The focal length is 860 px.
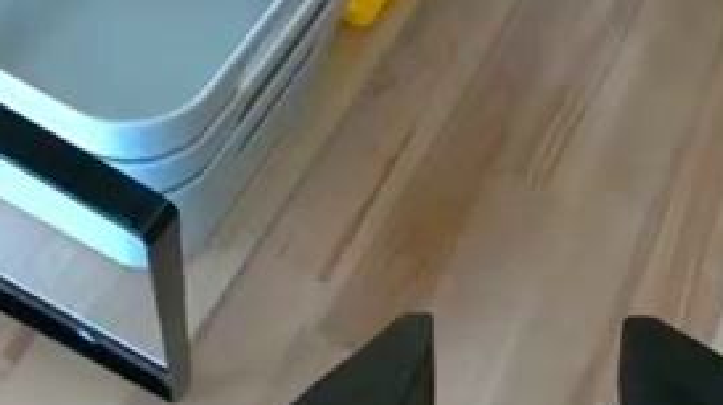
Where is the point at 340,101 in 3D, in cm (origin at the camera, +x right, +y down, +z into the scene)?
(-0.9, -4.9, 42.5)

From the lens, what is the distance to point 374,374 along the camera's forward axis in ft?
0.282

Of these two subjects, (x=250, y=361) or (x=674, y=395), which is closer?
(x=674, y=395)

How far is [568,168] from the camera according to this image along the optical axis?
42.7 centimetres

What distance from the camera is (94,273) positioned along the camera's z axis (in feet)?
1.067

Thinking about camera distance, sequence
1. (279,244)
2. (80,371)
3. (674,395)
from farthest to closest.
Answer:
1. (279,244)
2. (80,371)
3. (674,395)

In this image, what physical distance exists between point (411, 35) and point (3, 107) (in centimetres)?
27.4

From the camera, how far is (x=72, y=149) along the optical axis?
200 millimetres

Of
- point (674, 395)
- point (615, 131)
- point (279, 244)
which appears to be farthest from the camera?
point (615, 131)

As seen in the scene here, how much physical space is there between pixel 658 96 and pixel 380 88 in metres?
0.154

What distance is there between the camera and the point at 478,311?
389mm

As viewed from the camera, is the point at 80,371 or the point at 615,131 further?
the point at 615,131

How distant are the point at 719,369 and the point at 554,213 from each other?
337mm

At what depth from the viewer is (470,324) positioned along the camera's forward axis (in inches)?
15.16

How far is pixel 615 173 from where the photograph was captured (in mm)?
430

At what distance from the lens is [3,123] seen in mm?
202

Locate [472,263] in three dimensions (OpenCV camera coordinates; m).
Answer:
(0.053, 0.028, 0.398)

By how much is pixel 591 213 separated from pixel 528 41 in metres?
0.103

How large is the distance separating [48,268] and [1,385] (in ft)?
0.197

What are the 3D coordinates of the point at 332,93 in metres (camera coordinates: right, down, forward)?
(-0.013, -0.053, 0.426)

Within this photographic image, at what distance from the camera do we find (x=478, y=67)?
17.52 inches

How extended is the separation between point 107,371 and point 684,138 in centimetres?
30.6
